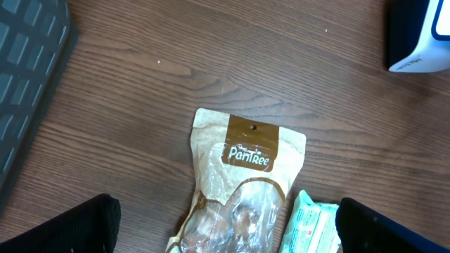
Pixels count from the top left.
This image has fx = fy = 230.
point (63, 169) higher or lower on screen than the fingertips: higher
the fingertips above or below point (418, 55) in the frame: below
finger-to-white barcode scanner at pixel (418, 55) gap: 33.2 cm
